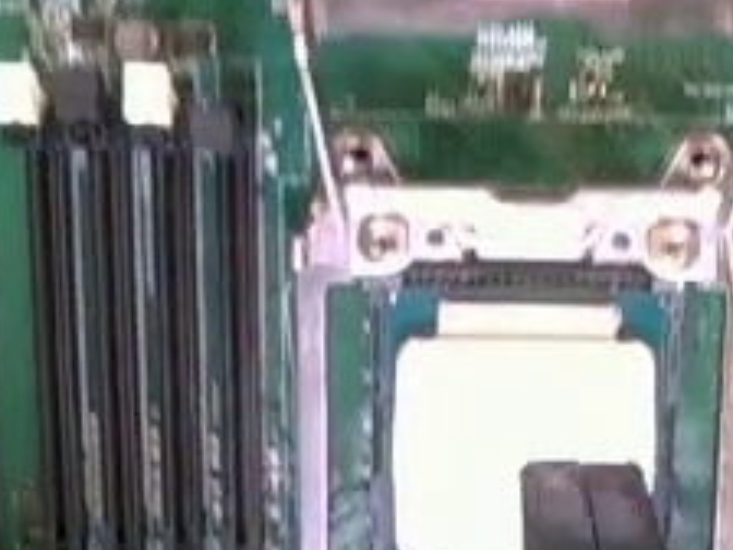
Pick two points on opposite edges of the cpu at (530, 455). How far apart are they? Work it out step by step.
Actual size ~ 4.3 cm
Endpoints: (391, 455), (656, 455)
Size in the image = 656 - 391 = 265 px
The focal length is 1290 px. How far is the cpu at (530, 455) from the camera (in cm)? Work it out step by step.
Depth = focal length * actual size / size in the image = 1290 * 4.3 / 265 = 20.9 cm
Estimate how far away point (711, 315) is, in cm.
20.9
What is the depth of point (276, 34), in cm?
20.5
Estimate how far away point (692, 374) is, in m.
0.210
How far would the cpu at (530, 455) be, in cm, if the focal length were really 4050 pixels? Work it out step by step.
Depth = focal length * actual size / size in the image = 4050 * 4.3 / 265 = 65.7 cm
